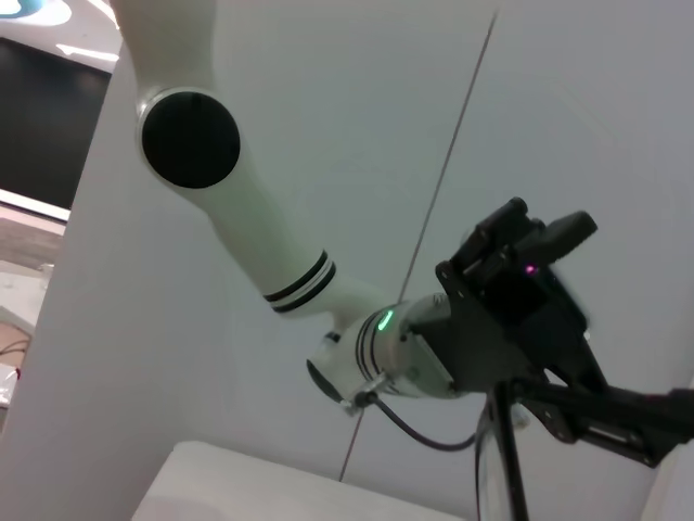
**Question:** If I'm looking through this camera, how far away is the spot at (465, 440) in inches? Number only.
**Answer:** 30.1

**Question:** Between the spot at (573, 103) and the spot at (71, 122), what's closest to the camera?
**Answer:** spot at (573, 103)

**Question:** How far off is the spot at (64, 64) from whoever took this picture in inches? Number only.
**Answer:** 146.0

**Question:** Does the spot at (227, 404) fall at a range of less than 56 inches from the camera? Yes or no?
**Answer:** Yes

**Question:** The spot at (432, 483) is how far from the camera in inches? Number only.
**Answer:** 30.1

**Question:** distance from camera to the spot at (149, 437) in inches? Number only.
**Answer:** 28.9

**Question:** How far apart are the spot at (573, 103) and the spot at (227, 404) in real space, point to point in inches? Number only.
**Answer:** 20.2

